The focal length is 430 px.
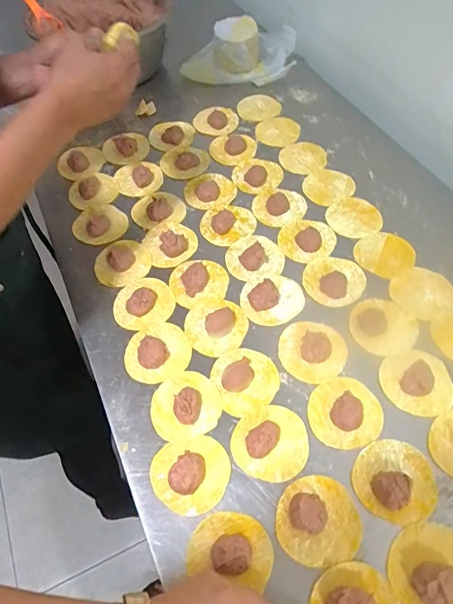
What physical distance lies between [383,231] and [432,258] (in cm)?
7.8

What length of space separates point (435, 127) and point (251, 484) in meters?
0.819

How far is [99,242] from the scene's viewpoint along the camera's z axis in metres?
0.649

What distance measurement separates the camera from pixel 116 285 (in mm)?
607

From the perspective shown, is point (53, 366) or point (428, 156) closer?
point (53, 366)

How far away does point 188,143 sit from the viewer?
0.768 m

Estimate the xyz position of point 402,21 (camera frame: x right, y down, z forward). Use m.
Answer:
(0.346, -0.551, 0.848)

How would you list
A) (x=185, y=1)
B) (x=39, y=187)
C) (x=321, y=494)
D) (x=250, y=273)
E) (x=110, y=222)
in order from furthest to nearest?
1. (x=185, y=1)
2. (x=39, y=187)
3. (x=110, y=222)
4. (x=250, y=273)
5. (x=321, y=494)

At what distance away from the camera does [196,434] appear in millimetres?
486

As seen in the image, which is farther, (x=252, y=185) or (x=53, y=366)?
(x=252, y=185)

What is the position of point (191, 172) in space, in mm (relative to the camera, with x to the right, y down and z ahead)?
(-59, -217, 723)

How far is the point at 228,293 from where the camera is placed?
0.589 m

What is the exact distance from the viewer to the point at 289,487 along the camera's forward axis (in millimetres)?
448

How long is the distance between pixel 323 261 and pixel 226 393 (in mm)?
238

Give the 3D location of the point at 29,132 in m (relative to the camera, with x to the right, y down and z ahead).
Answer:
(-0.189, -0.162, 0.412)

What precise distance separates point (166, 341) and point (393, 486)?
0.303 metres

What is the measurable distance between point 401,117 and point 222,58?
1.288ft

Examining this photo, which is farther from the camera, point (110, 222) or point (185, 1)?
point (185, 1)

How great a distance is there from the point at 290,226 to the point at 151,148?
29.4 centimetres

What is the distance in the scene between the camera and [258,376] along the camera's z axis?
0.517m

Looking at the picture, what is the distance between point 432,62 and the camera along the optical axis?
2.799 ft

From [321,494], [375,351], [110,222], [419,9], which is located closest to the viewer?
[321,494]

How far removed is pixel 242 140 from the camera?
76.9 centimetres
